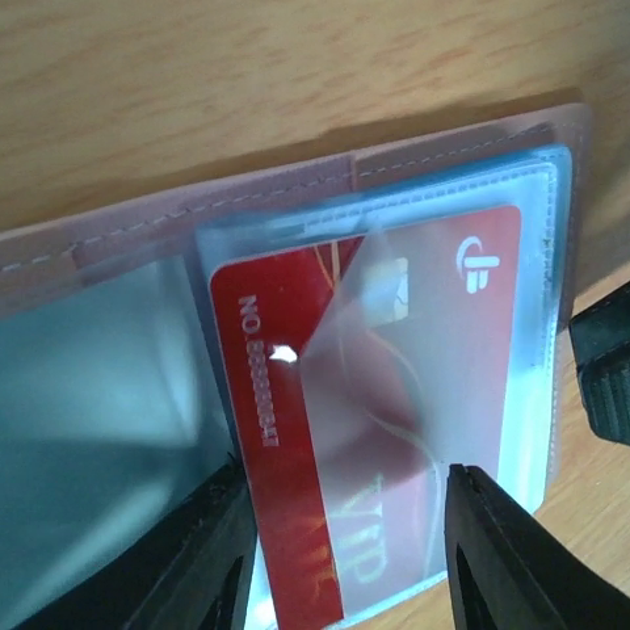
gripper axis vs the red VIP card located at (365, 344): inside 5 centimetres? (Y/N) Y
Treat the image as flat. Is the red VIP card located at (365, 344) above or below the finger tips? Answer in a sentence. In the image, the red VIP card located at (365, 344) is above the finger tips.
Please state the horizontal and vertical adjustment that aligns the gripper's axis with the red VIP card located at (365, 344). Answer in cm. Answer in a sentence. The sideways and vertical offset from the gripper's axis to the red VIP card located at (365, 344) is 0.2 centimetres to the right and 2.9 centimetres up.
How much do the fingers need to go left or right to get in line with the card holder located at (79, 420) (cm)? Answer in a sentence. The horizontal offset in the image from the tool tip to the card holder located at (79, 420) is 4.2 centimetres to the left.
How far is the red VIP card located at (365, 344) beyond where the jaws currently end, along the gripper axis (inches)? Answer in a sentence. The axial distance from the jaws to the red VIP card located at (365, 344) is 0.2 inches.
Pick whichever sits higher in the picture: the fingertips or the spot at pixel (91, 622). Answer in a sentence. In the picture, the fingertips appear higher than the spot at pixel (91, 622).
